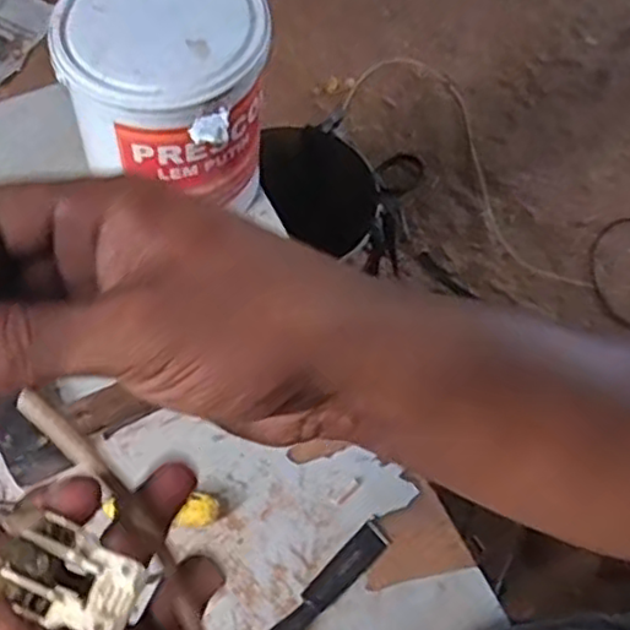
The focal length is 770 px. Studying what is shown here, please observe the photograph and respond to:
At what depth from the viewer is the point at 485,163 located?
178.0cm

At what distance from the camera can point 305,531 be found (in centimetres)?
64.3

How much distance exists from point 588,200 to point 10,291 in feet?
5.539

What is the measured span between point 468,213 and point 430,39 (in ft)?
1.988

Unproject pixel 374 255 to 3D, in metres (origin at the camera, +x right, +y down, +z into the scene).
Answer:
(0.092, -0.093, 1.262)

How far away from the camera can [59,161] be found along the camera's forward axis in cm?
80.1

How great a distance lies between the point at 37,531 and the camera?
20.1 centimetres

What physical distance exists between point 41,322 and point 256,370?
0.061 metres

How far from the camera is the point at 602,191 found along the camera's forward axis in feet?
5.778

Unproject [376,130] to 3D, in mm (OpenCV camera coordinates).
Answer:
(136, -420, 1832)

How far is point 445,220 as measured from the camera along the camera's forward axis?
5.543 ft

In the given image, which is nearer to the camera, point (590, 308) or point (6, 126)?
point (6, 126)

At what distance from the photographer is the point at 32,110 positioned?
0.818m

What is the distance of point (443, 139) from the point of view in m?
1.808

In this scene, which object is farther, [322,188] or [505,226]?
[505,226]

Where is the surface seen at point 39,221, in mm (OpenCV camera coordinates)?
(-84, -28, 228)

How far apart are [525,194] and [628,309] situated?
1.010 feet

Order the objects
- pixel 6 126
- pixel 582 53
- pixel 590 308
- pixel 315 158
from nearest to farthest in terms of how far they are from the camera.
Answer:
pixel 6 126
pixel 315 158
pixel 590 308
pixel 582 53

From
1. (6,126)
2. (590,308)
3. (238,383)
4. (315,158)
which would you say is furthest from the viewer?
(590,308)

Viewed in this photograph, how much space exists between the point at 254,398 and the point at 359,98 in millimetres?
1709

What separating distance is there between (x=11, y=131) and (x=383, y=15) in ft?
4.868

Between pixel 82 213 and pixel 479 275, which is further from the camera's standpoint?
pixel 479 275

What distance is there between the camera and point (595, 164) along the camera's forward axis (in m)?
1.765
